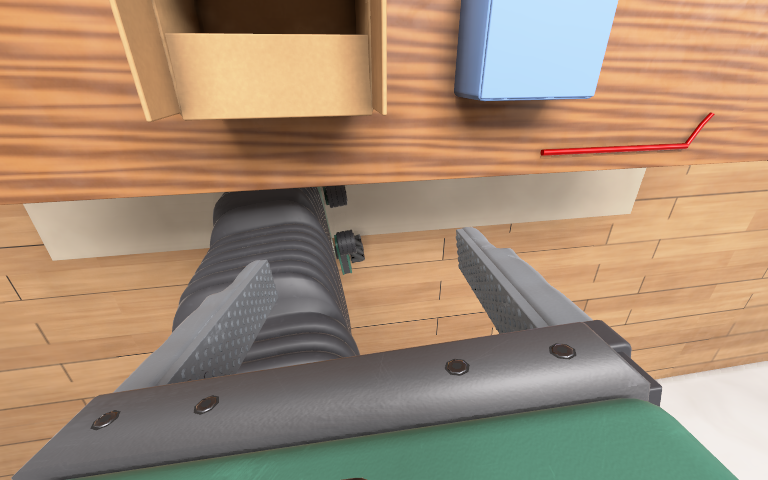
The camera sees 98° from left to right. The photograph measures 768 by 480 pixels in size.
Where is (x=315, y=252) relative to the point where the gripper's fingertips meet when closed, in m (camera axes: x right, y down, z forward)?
(-0.129, 0.012, 0.498)

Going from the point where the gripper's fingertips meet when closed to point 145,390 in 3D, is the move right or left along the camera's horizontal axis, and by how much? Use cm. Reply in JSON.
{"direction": "left", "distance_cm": 4.2}

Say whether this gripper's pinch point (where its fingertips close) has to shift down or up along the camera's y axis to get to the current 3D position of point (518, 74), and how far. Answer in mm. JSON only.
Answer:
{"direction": "up", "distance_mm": 237}

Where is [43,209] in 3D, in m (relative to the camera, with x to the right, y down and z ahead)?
(-1.252, -0.112, 1.229)

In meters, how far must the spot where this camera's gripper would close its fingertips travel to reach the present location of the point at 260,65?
0.302

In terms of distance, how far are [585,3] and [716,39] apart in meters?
0.361

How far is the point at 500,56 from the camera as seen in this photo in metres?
0.437

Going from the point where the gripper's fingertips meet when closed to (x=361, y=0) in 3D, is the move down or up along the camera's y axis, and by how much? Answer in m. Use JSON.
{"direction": "up", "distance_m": 0.301}

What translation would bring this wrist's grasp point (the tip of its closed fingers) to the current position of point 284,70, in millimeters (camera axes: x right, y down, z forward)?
(-101, -203, 188)

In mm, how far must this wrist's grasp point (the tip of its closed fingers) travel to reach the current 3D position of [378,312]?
1571

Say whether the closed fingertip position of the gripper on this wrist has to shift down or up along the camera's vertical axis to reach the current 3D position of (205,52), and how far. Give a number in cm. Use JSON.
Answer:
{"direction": "up", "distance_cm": 21.3}

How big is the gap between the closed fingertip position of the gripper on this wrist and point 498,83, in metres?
0.387

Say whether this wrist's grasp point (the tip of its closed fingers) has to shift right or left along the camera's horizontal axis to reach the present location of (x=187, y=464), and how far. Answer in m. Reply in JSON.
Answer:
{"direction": "left", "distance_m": 0.021}

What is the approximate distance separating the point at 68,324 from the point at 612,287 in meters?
2.731

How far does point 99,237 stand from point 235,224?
95.1 cm

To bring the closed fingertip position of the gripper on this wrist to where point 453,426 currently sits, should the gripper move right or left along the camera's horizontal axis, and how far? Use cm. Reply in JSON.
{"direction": "right", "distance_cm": 2.2}

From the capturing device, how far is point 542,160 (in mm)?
629

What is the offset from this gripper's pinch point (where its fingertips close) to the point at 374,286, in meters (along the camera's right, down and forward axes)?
(-0.036, 0.215, 1.454)

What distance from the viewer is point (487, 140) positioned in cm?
59.3

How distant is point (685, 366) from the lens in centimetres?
241.3
